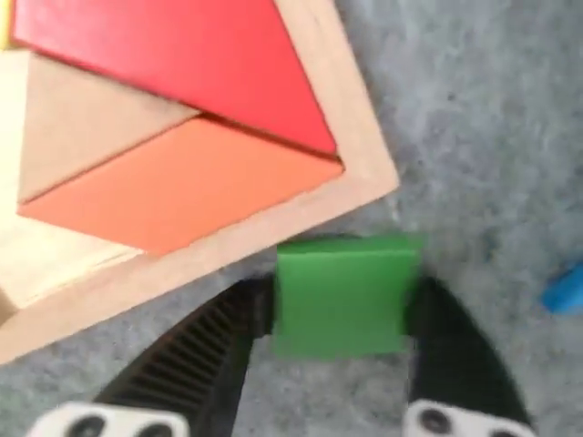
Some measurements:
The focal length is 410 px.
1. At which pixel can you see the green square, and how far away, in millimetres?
[342, 293], 106 millimeters
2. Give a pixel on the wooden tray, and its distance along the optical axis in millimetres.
[357, 137], 91 millimeters
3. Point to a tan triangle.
[81, 137]
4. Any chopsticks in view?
No.
